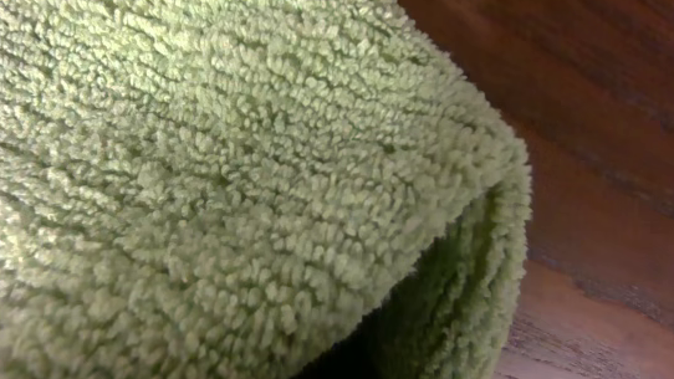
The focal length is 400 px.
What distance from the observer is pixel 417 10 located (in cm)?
8.2

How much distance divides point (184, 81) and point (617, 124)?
0.094 m

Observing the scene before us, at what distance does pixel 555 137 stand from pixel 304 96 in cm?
6.0

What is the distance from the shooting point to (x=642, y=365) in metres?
0.115

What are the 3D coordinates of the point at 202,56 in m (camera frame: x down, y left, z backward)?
(-0.024, 0.024, -0.071)

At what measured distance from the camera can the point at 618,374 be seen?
0.377ft

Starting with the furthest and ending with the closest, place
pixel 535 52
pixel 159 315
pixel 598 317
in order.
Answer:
pixel 598 317 > pixel 535 52 > pixel 159 315

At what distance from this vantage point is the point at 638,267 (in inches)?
4.17

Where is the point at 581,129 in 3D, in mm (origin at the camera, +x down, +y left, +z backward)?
(-14, -55, -93)

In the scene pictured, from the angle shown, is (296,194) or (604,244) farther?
(604,244)

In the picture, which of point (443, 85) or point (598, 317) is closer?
point (443, 85)

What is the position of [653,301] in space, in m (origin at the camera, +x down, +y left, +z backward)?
(0.029, -0.083, -0.109)

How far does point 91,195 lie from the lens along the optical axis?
0.062 meters

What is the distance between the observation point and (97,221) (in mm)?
59

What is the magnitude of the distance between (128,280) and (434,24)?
0.073 metres

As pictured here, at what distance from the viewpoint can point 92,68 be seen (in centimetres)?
7.0

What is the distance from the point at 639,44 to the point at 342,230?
3.17 inches

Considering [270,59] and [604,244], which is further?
[604,244]

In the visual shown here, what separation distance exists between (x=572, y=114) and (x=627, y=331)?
6.3 cm

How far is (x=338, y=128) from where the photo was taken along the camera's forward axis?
0.069 meters

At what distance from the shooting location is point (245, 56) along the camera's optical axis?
71 millimetres

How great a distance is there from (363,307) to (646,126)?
8.2cm

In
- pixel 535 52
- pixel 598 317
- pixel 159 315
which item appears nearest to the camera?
pixel 159 315
